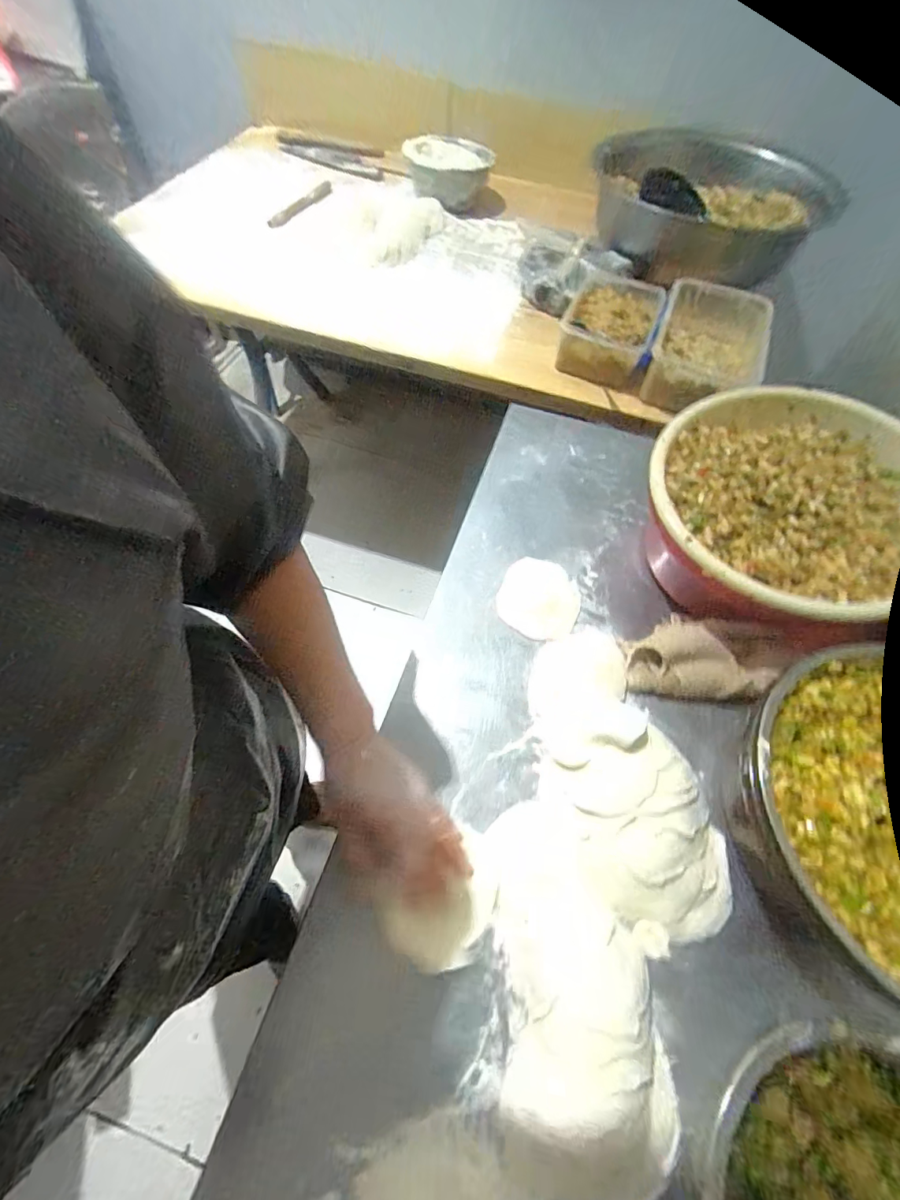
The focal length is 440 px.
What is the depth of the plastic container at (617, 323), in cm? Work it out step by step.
Endpoints: (624, 278), (590, 383)
Physical span ≈ 20.8 cm
Span in the image = √((624 − 590)² + (383 − 278)²) = 110 px
Distance = focal length × physical span / span in the image = 440 × 20.8 / 110 = 83.2 cm
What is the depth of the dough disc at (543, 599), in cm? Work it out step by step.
Endpoints: (495, 598), (581, 598)
Physical span ≈ 10.2 cm
Span in the image = 581 − 495 = 86 px
Distance = focal length × physical span / span in the image = 440 × 10.2 / 86 = 52.2 cm
